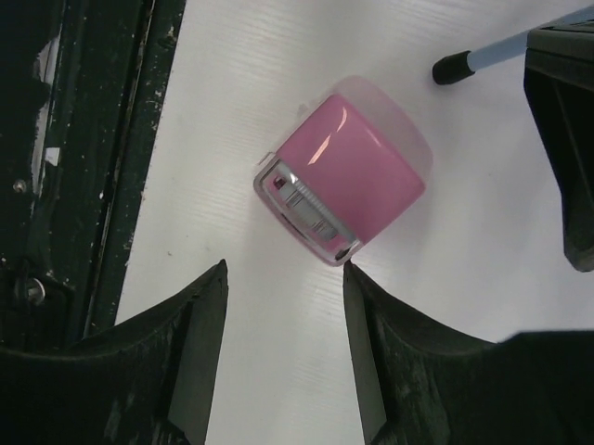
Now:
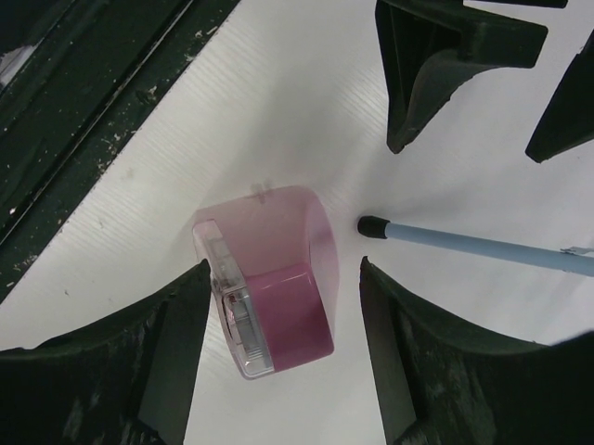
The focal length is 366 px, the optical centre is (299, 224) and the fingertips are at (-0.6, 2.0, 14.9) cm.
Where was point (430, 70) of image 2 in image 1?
out of view
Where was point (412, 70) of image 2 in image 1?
out of view
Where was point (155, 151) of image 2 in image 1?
[193, 90]
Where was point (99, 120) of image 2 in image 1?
[138, 85]
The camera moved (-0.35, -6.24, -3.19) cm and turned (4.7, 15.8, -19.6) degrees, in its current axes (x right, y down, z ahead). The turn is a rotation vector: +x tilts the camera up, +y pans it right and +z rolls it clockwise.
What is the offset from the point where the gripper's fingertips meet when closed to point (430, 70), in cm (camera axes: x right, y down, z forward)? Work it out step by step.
Match in image 1: out of view, so can't triangulate
Depth: about 14.1 cm
Right of the camera = (x - centre x) * depth / focal length = (430 - 299) * 14.1 / 366 = 5.0 cm
Down from the camera = (y - centre y) * depth / focal length = (70 - 224) * 14.1 / 366 = -5.9 cm
Offset = (right, down, depth) - fingertips = (5.0, -5.9, 14.1) - (-0.6, 2.0, 14.9) = (5.6, -7.9, -0.8) cm
Between the fingers? no
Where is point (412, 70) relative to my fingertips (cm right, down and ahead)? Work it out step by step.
Match in image 1: out of view, so can't triangulate
Depth: about 17.1 cm
Right of the camera = (x - centre x) * depth / focal length = (412 - 299) * 17.1 / 366 = 5.3 cm
Down from the camera = (y - centre y) * depth / focal length = (70 - 224) * 17.1 / 366 = -7.2 cm
Offset = (right, down, depth) - fingertips = (5.3, -7.2, 17.1) - (-0.6, 2.0, 14.9) = (5.9, -9.2, 2.2) cm
Between the fingers? no
